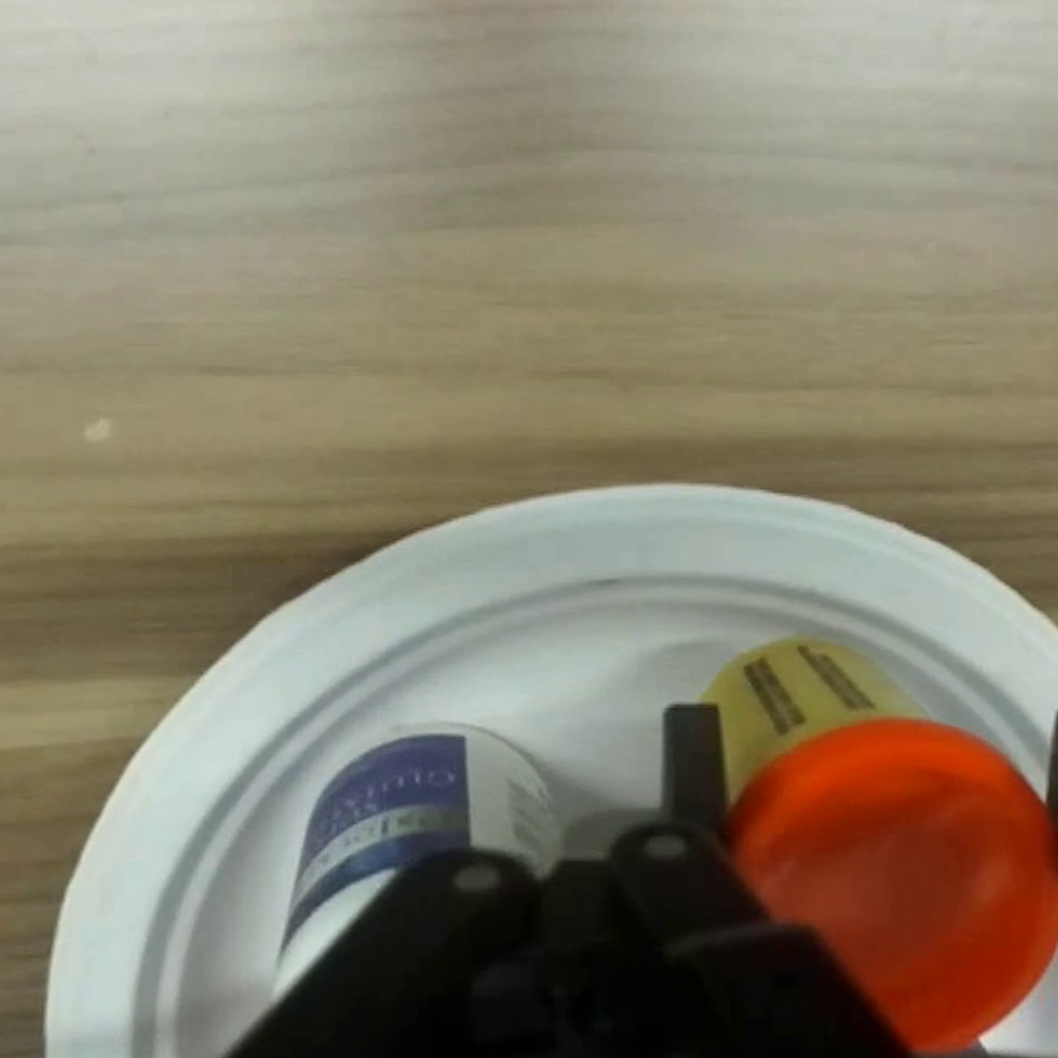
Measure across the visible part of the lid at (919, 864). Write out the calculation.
True span ≈ 4.6 cm
Endpoints: (798, 747), (1037, 979)
Apparent span = √((1037 - 798)² + (979 - 747)²) = 333 px
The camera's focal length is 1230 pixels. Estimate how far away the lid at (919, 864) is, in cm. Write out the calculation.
Depth = focal length · true span / apparent span = 1230 · 4.6 / 333 = 17.0 cm
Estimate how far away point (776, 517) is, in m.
0.209
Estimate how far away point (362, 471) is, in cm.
21.9
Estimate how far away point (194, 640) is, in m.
0.222
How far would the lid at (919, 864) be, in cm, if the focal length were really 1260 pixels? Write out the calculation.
Depth = focal length · true span / apparent span = 1260 · 4.6 / 333 = 17.4 cm
